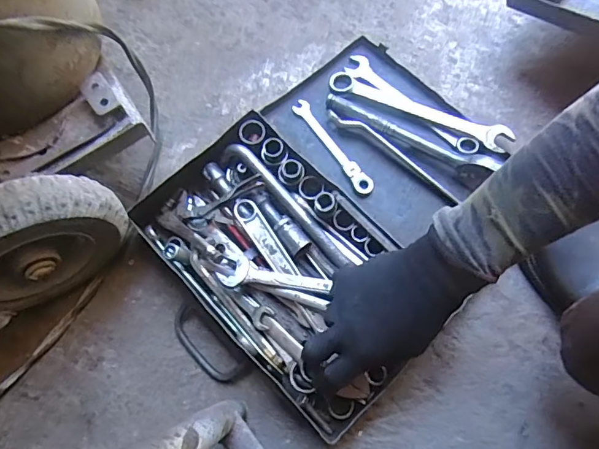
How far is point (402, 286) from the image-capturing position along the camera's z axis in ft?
1.270

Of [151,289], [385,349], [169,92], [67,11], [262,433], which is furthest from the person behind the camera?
[169,92]

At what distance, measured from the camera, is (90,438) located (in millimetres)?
508

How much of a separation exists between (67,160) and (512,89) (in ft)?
1.848

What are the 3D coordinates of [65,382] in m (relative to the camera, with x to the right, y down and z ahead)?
(-0.262, 0.177, 0.523)

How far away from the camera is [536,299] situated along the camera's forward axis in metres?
0.542

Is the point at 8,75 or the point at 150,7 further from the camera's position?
the point at 150,7

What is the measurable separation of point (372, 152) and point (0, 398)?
0.510m

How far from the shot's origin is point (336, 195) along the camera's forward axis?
525 millimetres

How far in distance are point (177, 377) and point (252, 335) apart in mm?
103

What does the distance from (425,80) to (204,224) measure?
0.358 metres

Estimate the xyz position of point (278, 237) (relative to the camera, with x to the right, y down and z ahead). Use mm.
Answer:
(-23, 14, 520)

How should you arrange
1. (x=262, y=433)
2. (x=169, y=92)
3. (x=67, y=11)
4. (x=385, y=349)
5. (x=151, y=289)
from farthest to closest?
(x=169, y=92)
(x=151, y=289)
(x=262, y=433)
(x=67, y=11)
(x=385, y=349)

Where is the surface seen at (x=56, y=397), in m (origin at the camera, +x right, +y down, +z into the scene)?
(-0.269, 0.192, 0.519)

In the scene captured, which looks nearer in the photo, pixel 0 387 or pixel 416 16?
pixel 0 387

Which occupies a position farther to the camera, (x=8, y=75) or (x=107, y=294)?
(x=107, y=294)

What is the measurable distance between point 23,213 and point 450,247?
0.350 m

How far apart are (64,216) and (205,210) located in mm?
162

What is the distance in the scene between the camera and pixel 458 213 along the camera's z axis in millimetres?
375

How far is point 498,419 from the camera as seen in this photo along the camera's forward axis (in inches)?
19.75

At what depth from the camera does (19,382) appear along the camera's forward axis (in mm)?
524

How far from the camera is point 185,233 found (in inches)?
20.99

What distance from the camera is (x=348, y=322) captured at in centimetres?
40.1
